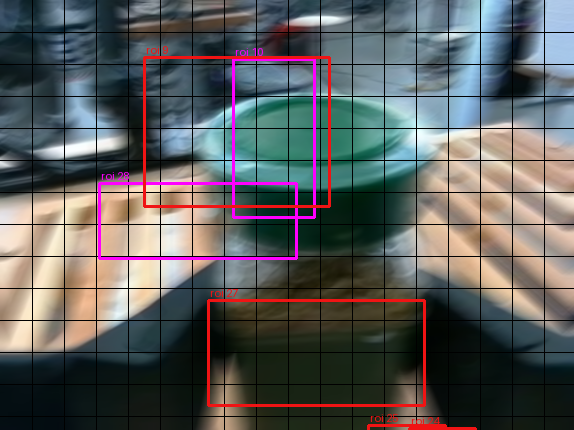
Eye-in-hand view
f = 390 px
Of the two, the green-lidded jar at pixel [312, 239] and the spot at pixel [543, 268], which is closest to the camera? the green-lidded jar at pixel [312, 239]
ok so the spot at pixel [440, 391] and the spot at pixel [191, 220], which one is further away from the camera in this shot the spot at pixel [191, 220]
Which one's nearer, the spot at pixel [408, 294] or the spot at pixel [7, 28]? the spot at pixel [408, 294]
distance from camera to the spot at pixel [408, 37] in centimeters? 452.2 cm
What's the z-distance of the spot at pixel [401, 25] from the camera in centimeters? 442.8 cm
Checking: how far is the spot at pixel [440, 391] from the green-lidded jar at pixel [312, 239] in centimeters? 4.5 cm
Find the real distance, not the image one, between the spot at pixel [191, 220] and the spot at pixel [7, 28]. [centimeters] 37.6 cm
